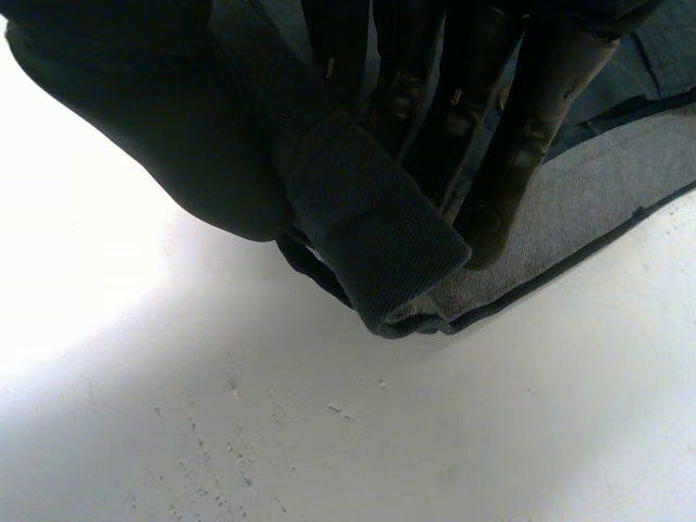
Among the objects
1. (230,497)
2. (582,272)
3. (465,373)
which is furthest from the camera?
(582,272)

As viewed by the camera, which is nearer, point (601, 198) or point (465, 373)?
point (465, 373)

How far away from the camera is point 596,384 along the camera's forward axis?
0.148 m

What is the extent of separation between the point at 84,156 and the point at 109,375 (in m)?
0.074

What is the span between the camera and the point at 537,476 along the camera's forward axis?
131mm

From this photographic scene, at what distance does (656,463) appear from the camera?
0.142m

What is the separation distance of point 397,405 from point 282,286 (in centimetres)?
5.1

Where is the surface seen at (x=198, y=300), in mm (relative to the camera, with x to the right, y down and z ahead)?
(-44, 13, 131)

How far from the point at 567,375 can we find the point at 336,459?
0.279 ft

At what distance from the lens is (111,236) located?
0.134 meters

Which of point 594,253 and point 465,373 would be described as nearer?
point 465,373

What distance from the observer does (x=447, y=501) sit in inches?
4.83

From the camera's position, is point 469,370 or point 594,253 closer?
point 469,370

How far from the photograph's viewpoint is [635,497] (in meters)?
0.136

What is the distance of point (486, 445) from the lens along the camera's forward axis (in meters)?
0.131

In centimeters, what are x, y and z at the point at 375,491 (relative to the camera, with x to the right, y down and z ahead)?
(0.9, 6.6, 12.0)

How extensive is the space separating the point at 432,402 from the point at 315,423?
0.037 meters

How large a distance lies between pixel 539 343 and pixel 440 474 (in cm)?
5.8

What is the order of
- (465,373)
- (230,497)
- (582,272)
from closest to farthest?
(230,497)
(465,373)
(582,272)

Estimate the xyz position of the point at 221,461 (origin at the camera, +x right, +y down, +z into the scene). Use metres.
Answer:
(-0.033, 0.055, 0.115)

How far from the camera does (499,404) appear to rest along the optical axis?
137 mm

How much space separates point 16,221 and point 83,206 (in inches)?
0.76

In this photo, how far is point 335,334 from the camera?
0.134m
